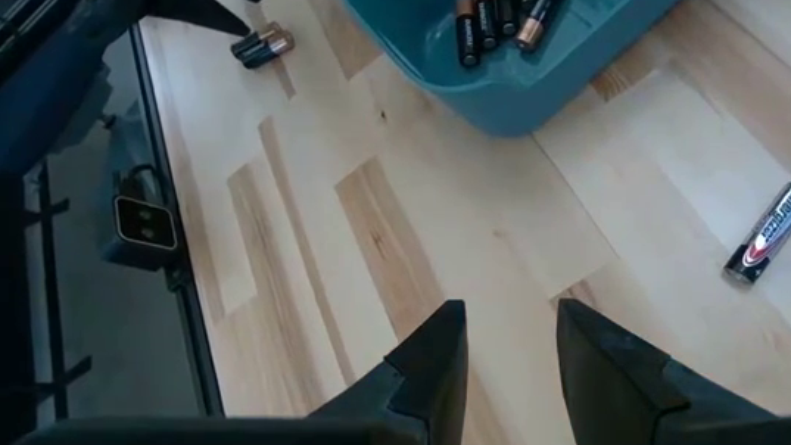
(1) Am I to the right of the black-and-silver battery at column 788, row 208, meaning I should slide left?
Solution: Nope
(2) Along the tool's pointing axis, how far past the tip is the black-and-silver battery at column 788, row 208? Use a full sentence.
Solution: The gripper's remaining advance to be level with the black-and-silver battery at column 788, row 208 is 10.9 centimeters.
